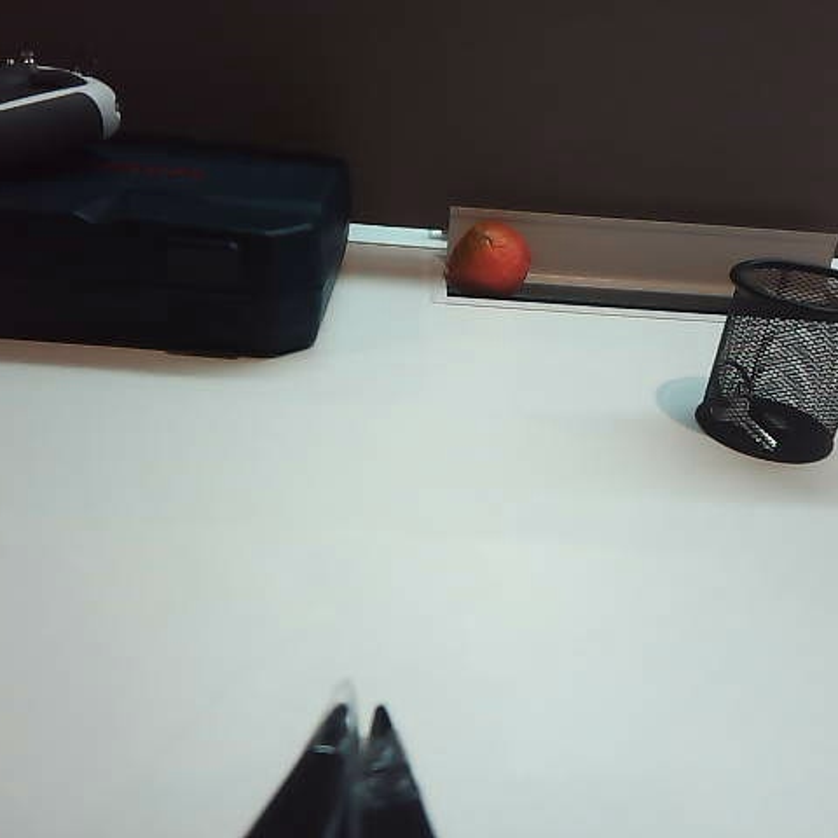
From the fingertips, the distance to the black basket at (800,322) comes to 16.4 in.
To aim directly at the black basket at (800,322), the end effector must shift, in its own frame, down.
